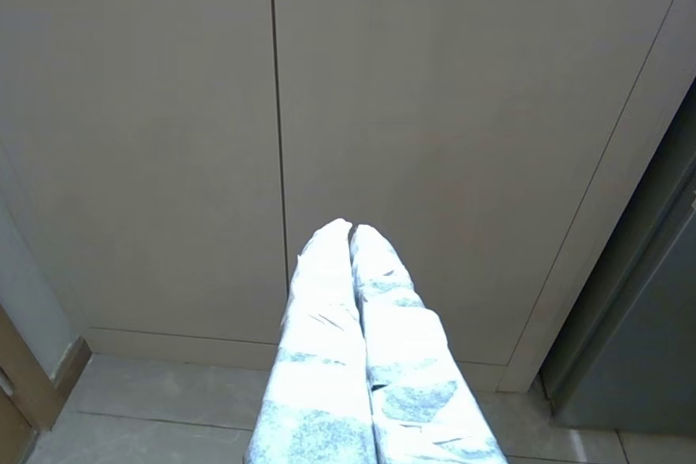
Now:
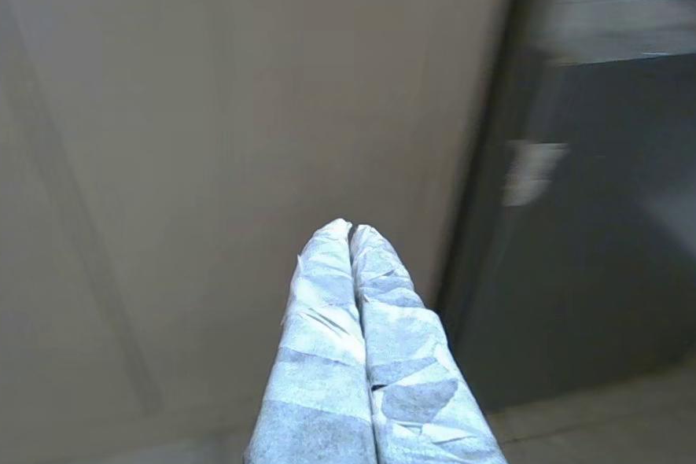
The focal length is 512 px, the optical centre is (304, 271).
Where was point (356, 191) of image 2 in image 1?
[528, 170]
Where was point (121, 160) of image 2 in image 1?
[328, 102]
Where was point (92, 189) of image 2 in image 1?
[297, 125]
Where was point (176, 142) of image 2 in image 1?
[378, 94]
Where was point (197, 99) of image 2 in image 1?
[407, 58]
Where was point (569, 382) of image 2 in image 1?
out of view
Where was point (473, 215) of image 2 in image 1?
[643, 217]
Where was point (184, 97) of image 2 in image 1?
[396, 54]
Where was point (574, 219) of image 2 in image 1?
out of view
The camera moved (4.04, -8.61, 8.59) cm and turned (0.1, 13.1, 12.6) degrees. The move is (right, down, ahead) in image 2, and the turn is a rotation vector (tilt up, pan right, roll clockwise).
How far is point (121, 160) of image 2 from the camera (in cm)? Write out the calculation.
Match in image 1: (328, 102)
Lens distortion: small
Without the rotation = (328, 102) rotated by (-0.1, -13.1, -12.6) degrees = (172, 111)
Disparity in x = 172 − 121 = 51 px
Pixels from centre = 172 − 304 = -132 px
Depth = (focal length × move right − pixels from centre × move ahead) ÷ disparity = (512 × 4.04 − (-132) × 8.59) ÷ 51 = (2068.48 − (-1133.88)) ÷ 51 = 3202.36 ÷ 51 = 62.8 cm
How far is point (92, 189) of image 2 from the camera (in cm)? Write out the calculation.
Match in image 1: (297, 125)
Lens distortion: small
Without the rotation = (297, 125) rotated by (-0.1, -13.1, -12.6) degrees = (145, 139)
Disparity in x = 145 − 92 = 53 px
Pixels from centre = 145 − 304 = -159 px
Depth = (focal length × move right − pixels from centre × move ahead) ÷ disparity = (512 × 4.04 − (-159) × 8.59) ÷ 53 = (2068.48 − (-1365.81)) ÷ 53 = 3434.29 ÷ 53 = 64.8 cm
